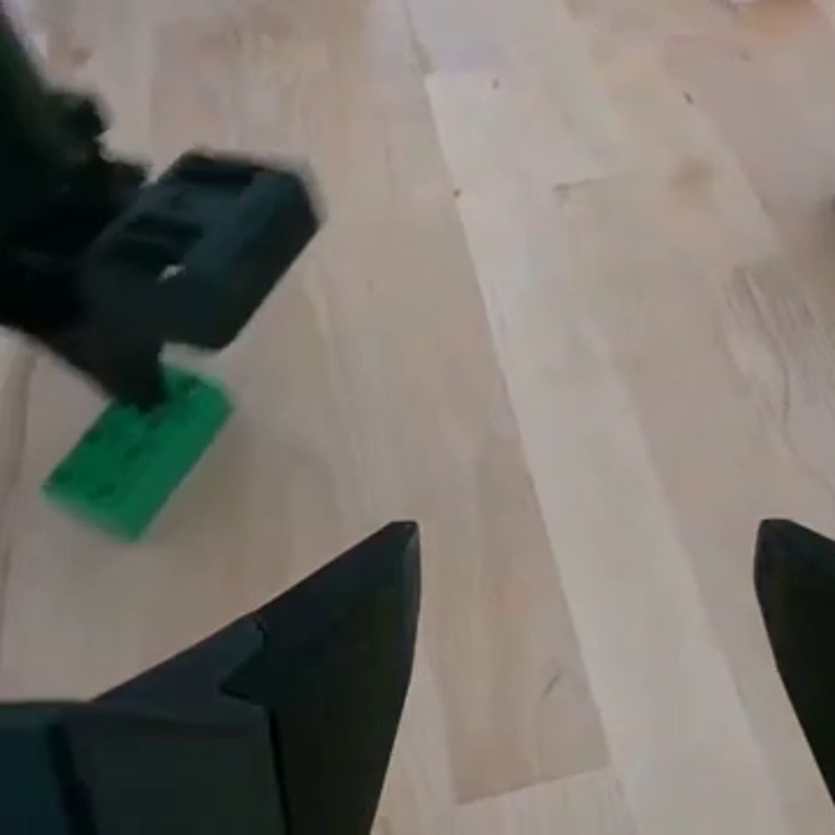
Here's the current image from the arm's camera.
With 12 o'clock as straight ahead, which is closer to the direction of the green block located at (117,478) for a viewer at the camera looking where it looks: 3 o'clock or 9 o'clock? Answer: 9 o'clock
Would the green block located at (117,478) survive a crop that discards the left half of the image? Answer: No
